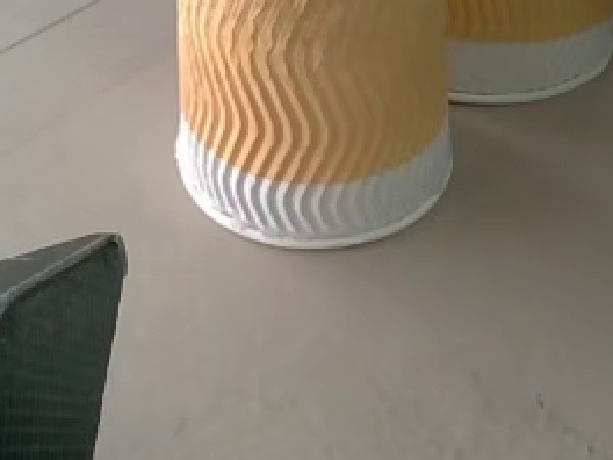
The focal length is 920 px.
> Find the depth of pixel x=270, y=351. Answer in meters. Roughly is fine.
Maybe 0.20 meters.
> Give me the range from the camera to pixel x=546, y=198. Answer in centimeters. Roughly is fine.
It's 23 centimeters away.
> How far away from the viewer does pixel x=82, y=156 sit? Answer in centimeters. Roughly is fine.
24 centimeters.
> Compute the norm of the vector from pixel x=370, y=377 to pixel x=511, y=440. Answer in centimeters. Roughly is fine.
Approximately 3 centimeters.
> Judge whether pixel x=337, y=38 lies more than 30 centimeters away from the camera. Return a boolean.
false
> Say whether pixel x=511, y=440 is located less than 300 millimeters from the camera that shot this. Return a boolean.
true
